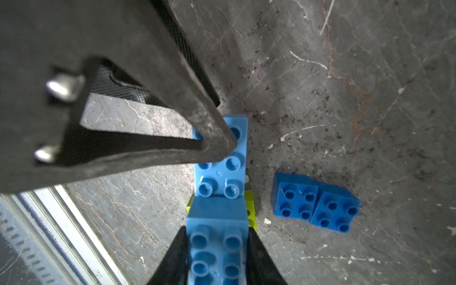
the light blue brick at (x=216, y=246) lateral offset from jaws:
0.002 m to the left
